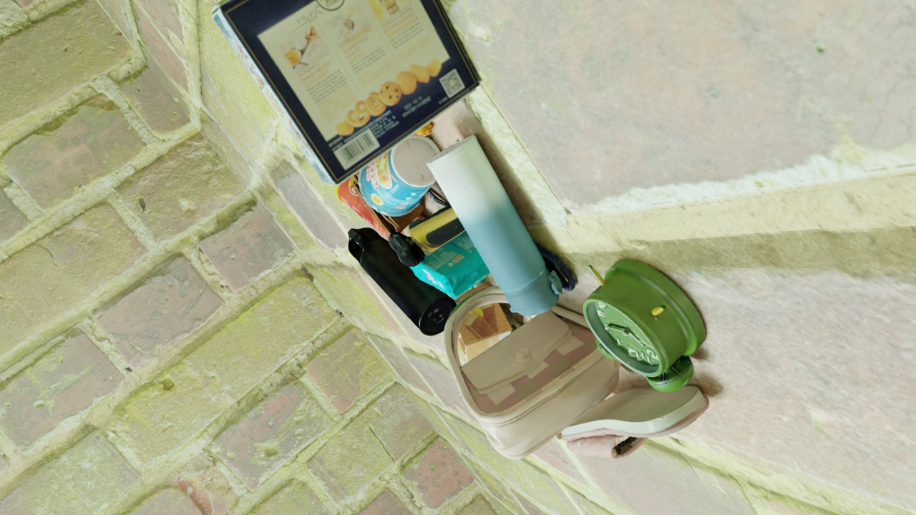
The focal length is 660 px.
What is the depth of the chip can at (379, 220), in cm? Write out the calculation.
Edge pixels: (336, 186), (416, 218)
Real size parallel to the image plane: about 14.4 cm
Size in the image = sqrt((416 - 336)^2 + (218 - 186)^2) = 86 px
Distance = focal length * real size / size in the image = 660 * 14.4 / 86 = 110.5 cm
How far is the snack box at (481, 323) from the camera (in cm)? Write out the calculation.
Edge pixels: (461, 296), (489, 348)
Real size parallel to the image plane: about 9.4 cm
Size in the image = sqrt((489 - 461)^2 + (348 - 296)^2) = 59 px
Distance = focal length * real size / size in the image = 660 * 9.4 / 59 = 105.2 cm
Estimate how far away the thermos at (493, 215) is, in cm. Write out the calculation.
Edge pixels: (449, 146), (545, 312)
Real size parallel to the image plane: about 22.2 cm
Size in the image = sqrt((545 - 449)^2 + (312 - 146)^2) = 192 px
Distance = focal length * real size / size in the image = 660 * 22.2 / 192 = 76.3 cm
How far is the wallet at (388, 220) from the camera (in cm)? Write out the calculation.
Edge pixels: (348, 191), (424, 211)
Real size parallel to the image plane: about 11.7 cm
Size in the image = sqrt((424 - 348)^2 + (211 - 191)^2) = 79 px
Distance = focal length * real size / size in the image = 660 * 11.7 / 79 = 97.7 cm
